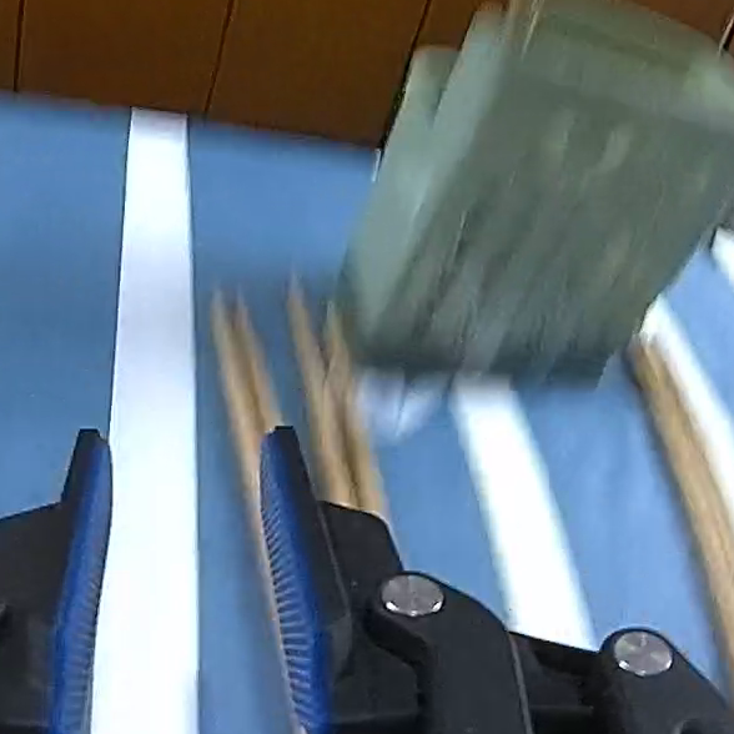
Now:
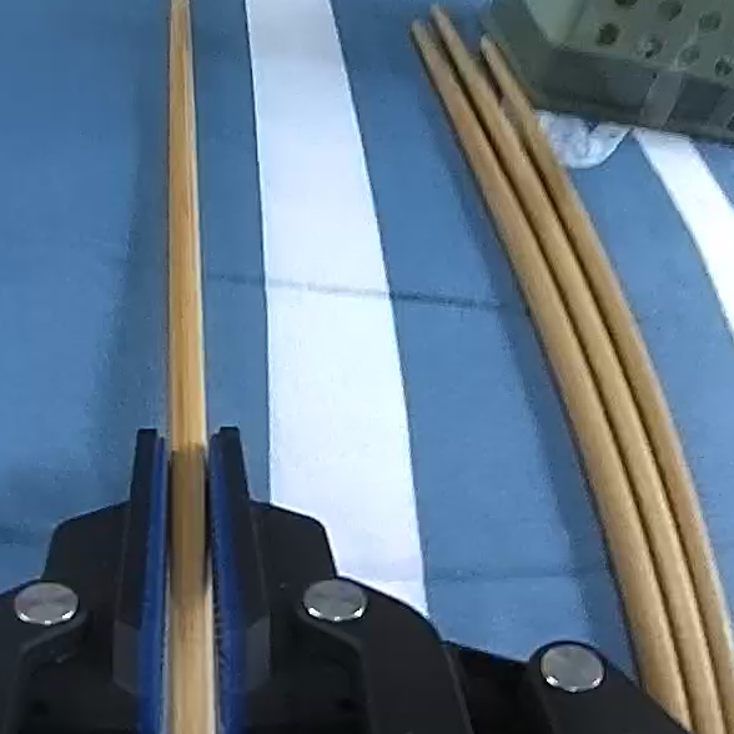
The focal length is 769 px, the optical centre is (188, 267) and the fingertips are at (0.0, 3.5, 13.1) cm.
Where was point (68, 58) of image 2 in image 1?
out of view
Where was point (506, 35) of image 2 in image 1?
[345, 301]
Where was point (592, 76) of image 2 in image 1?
[411, 346]
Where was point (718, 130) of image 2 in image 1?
[540, 373]
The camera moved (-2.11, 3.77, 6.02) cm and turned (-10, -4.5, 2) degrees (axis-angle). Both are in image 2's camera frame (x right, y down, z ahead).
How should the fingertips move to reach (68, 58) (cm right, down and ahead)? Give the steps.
Same point in image 1: out of view, so can't triangulate
Estimated depth ≈ 20.5 cm
Right of the camera ≈ -3.3 cm
Down from the camera ≈ -5.8 cm
From the fingertips = (right, down, depth) - fingertips = (-3.3, -5.8, 20.5) - (0.0, 3.5, 13.1) = (-3.3, -9.3, 7.4) cm
If I closed now, would that point be between the fingertips? no
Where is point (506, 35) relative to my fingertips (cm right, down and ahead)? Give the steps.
Same point in image 1: (345, 301)
Lens distortion: too large to triangulate
Estimated depth ≈ 23.2 cm
Right of the camera ≈ 10.6 cm
Down from the camera ≈ -7.7 cm
From the fingertips = (right, down, depth) - fingertips = (10.6, -7.7, 23.2) - (0.0, 3.5, 13.1) = (10.6, -11.2, 10.1) cm
If I closed now, would that point be between the fingertips? no
